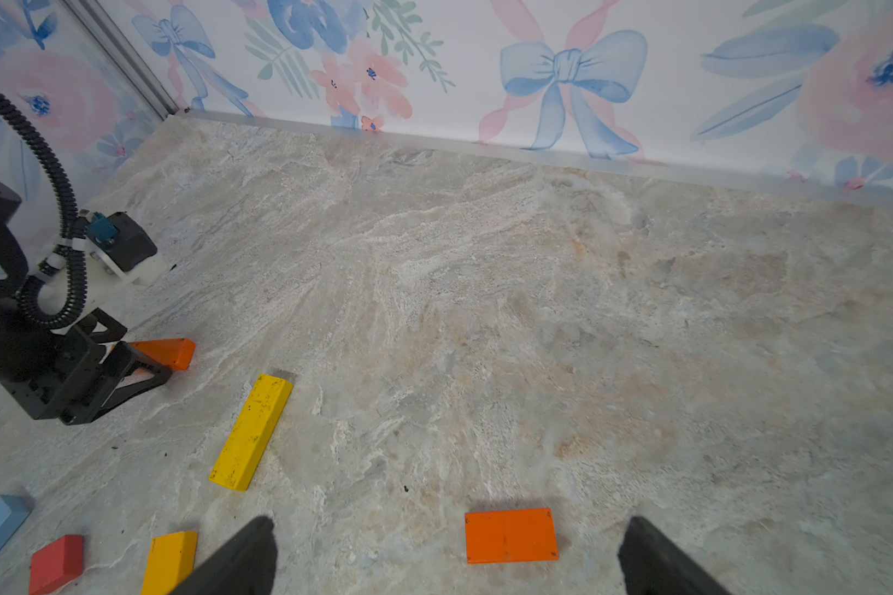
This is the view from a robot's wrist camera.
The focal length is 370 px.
Laterally, the yellow block near column 258, row 417 lies away from the gripper tips by 0.170m left.
The three-part move needed to put the fingertips on the small red block near column 58, row 561 is 0.316m left, 0.199m down and 0.119m forward.
From the fingertips, the distance to the orange block near column 513, row 536 comes to 0.180m.
Counting only the direction the gripper points, the yellow block near column 258, row 417 is ahead of the jaw tips by 0.190m.
